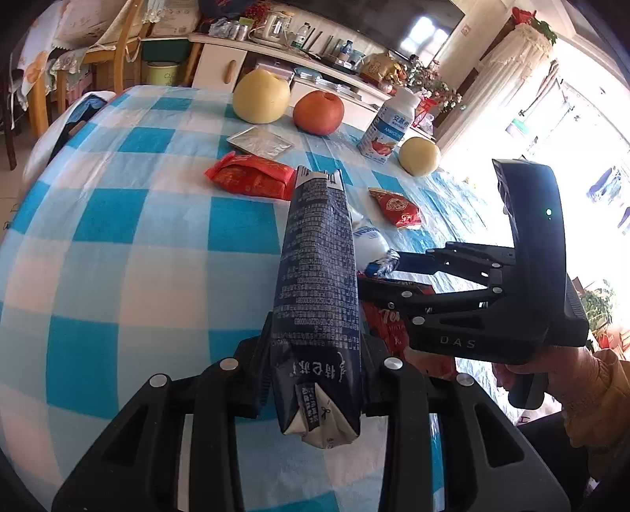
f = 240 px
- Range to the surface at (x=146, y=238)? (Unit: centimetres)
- Approximately 13.9 cm.
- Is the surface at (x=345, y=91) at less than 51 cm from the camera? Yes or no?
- No.
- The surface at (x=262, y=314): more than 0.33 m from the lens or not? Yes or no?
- No.
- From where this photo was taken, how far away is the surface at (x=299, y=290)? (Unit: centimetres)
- Approximately 8.9 cm.
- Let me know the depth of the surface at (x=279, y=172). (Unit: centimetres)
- Approximately 20.0 cm.
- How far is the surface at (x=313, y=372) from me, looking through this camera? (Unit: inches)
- Approximately 2.8 in.
